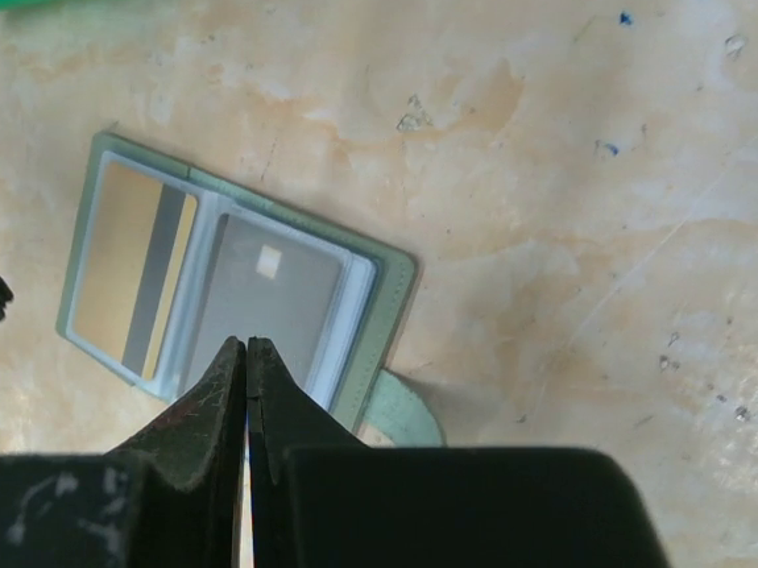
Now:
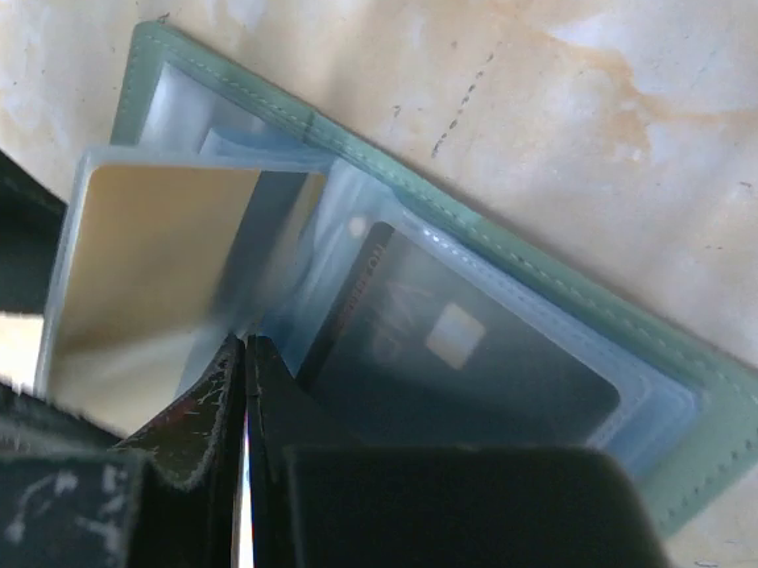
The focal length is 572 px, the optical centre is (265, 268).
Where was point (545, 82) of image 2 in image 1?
[303, 139]
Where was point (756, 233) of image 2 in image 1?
[394, 196]
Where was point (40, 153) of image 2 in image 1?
[35, 216]
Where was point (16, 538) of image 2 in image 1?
on the gripper
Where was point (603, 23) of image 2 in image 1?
[321, 109]
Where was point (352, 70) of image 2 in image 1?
[217, 143]
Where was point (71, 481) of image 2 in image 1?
on the gripper
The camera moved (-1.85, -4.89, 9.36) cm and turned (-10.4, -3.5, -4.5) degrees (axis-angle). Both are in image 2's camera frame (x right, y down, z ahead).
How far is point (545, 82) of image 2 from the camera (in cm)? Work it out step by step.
Same point in image 1: (303, 139)
Lens distortion: small
Corrected for the turn = (303, 139) rotated by (10.4, 3.5, 4.5) degrees = (357, 28)
Parallax in x = 357 - 545 = -188 px
Pixels from centre = 357 - 265 = 92 px
Depth = (focal length * move right - pixels from centre * move ahead) / parallax = (572 * (-1.85) - 92 * 9.36) / (-188) = (-1058.2 - 861.12) / (-188) = -1919.32 / (-188) = 10.2 cm
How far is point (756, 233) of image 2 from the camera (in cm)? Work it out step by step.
Same point in image 1: (394, 196)
Lens distortion: too large to triangulate
Depth by eye ~ 8.8 cm
